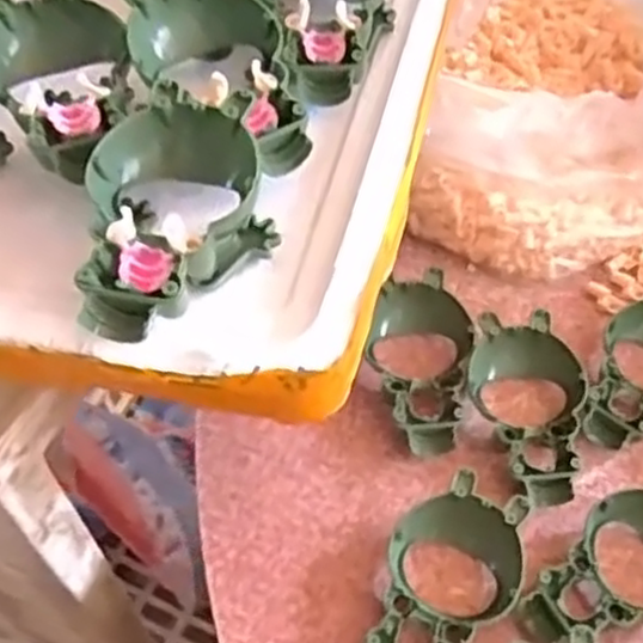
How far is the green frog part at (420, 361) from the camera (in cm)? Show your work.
Endpoints: (440, 271), (411, 450)
Real size: about 9.4 cm
Size in pixels = sqrt((440 - 411)^2 + (450 - 271)^2) = 181 px
Focal length: about 840 px
Depth = focal length * real size / size in pixels = 840 * 9.4 / 181 = 43.6 cm
